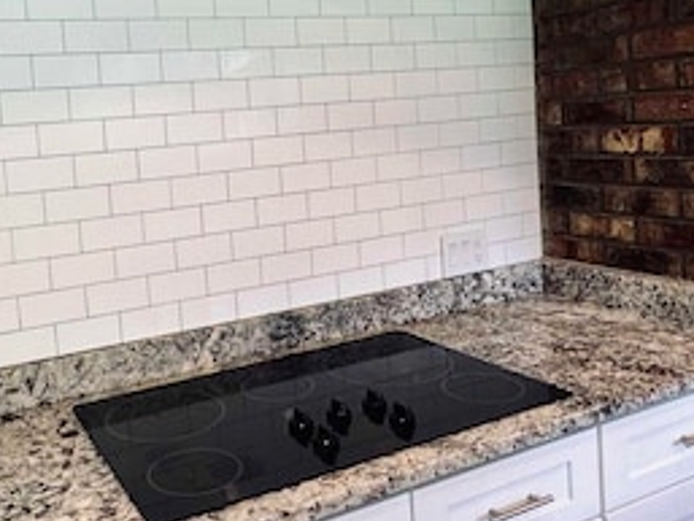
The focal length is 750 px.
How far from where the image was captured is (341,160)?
6.63 ft

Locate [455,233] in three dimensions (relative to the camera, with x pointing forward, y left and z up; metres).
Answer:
(2.27, -0.29, 0.09)

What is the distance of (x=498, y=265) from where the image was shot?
7.83 feet

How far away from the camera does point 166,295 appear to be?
1.77 m

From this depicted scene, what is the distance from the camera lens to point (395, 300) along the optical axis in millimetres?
2152

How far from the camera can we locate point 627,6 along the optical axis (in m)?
2.09

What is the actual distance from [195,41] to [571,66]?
114 centimetres

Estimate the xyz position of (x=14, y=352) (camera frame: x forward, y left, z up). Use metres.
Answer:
(1.56, 0.73, -0.20)

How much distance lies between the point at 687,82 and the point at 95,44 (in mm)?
1461

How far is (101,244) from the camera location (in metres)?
1.65

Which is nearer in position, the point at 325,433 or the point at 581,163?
the point at 325,433

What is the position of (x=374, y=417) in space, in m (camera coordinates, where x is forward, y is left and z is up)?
(1.54, -0.04, -0.29)

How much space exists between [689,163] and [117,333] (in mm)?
1488

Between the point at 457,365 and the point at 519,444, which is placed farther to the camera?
the point at 457,365

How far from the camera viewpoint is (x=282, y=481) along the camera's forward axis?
1.29 meters

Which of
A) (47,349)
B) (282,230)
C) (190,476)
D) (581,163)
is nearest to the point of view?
(190,476)

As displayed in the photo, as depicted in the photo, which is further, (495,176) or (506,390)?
(495,176)

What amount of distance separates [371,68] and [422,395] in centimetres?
89

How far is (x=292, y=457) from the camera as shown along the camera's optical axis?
1.38 meters

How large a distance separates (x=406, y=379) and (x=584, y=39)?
1138 mm

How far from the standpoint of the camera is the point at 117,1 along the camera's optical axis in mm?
1591

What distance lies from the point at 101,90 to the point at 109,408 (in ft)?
2.30

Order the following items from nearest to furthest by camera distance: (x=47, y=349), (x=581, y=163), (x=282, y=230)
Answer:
1. (x=47, y=349)
2. (x=282, y=230)
3. (x=581, y=163)
